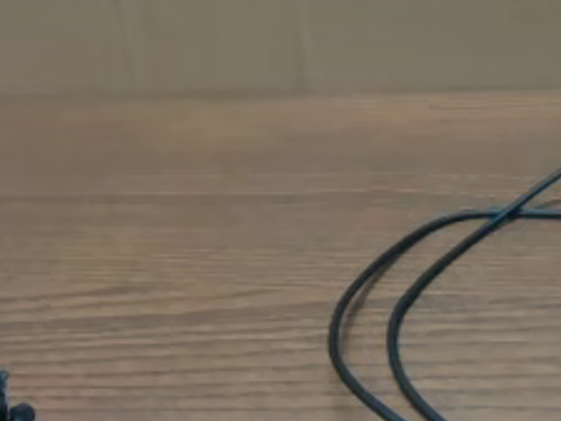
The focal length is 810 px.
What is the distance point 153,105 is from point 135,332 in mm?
299

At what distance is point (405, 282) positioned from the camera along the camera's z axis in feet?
1.41

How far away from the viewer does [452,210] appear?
47.9 cm

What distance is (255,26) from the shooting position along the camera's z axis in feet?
2.10

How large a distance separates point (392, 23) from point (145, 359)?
12.69 inches

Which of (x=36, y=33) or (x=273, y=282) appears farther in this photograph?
(x=36, y=33)

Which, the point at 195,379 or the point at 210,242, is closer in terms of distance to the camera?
the point at 195,379

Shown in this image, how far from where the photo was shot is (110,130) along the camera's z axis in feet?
2.16

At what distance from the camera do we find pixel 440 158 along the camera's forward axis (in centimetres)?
53.5

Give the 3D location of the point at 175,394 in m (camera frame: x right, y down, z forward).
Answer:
(-0.046, 0.083, 0.391)

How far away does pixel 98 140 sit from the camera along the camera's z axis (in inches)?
25.51

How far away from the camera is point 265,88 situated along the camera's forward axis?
0.66 m

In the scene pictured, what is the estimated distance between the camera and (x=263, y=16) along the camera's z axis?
0.63 meters

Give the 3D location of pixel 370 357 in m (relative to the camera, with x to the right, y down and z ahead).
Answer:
(0.043, 0.068, 0.386)

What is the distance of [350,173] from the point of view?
0.54 metres

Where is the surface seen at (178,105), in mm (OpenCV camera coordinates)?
(-82, -87, 683)

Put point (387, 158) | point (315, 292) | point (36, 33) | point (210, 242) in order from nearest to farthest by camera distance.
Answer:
point (315, 292) < point (210, 242) < point (387, 158) < point (36, 33)

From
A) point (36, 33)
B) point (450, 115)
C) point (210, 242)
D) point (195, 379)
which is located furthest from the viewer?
point (36, 33)

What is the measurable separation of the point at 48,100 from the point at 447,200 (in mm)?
399

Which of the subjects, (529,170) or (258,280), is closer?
(258,280)

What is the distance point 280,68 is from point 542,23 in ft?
0.69

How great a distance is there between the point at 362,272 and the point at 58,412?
0.16 m

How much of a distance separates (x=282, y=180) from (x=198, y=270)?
101 mm
